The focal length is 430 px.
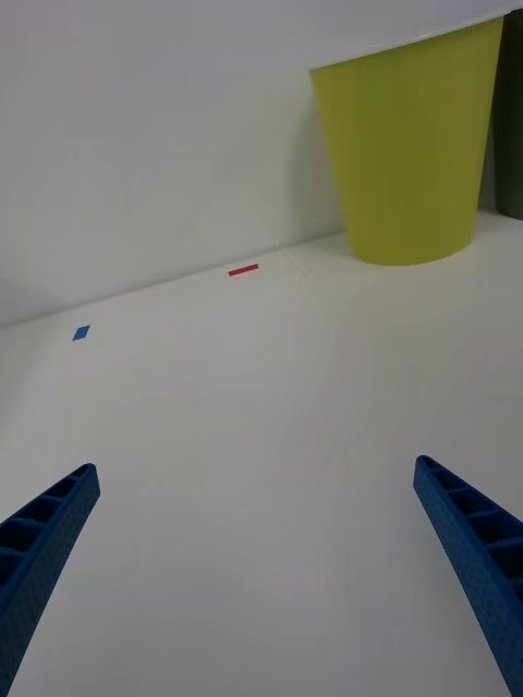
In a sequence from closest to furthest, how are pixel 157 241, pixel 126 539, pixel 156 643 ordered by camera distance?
pixel 156 643 → pixel 126 539 → pixel 157 241

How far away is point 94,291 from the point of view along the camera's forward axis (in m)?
0.67

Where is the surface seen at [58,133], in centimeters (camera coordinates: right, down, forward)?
(-25.9, -27.9, 54.5)

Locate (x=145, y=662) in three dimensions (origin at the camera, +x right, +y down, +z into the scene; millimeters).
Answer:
(-54, 148, 200)

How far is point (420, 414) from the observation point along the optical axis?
1.014 feet

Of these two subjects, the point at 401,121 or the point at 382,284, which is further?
the point at 382,284

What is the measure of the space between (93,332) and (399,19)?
1.848 ft

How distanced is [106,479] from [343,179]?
0.42 m

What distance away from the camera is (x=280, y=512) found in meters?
0.26

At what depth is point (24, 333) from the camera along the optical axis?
635mm

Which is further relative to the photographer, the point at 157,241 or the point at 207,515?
the point at 157,241

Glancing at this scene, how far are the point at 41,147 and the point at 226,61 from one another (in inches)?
10.24

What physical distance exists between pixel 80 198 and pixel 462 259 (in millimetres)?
507

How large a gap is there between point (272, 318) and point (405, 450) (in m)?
0.25

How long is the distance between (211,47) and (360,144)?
23.4 cm

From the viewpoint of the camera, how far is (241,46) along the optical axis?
20.70 inches

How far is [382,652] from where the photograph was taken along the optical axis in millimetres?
181

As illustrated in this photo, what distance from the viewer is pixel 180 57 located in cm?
52.3

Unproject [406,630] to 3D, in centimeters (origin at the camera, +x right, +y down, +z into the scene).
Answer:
(6.4, 12.3, 18.6)

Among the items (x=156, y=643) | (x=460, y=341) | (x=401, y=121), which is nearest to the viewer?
(x=156, y=643)

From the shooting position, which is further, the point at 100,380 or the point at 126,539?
the point at 100,380

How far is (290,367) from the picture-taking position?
1.320 ft

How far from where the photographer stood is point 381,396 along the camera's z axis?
1.104 ft
